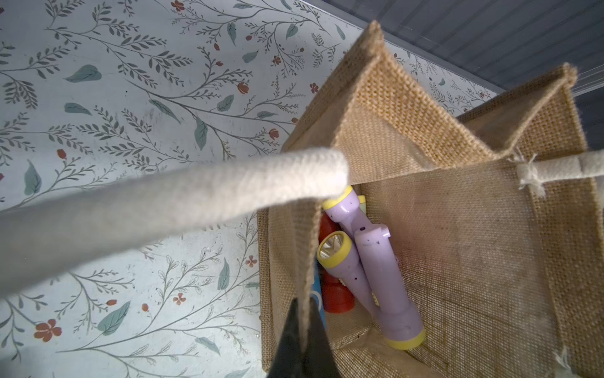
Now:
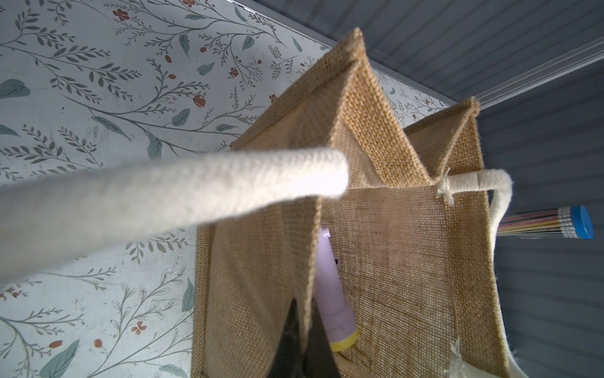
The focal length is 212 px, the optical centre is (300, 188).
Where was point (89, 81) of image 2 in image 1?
[148, 67]
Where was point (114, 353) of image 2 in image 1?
[157, 318]
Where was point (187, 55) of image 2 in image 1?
[234, 43]
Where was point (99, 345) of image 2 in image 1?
[146, 309]
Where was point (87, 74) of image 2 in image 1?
[147, 61]
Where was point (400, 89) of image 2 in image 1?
[451, 80]
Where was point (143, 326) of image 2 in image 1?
[183, 298]
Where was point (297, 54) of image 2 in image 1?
[340, 41]
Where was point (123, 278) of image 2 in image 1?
[168, 250]
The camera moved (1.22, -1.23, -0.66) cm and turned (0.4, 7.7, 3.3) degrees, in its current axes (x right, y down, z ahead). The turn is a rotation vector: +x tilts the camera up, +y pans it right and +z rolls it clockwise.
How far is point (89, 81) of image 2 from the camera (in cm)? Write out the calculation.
In image 1: (148, 67)
Lens distortion: small, but non-square pixels can throw off triangulation
Depth by eye: about 24.6 cm
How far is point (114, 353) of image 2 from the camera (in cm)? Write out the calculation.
In image 1: (157, 318)
Lens distortion: small, but non-square pixels can throw off triangulation
Depth by eye: about 22.0 cm
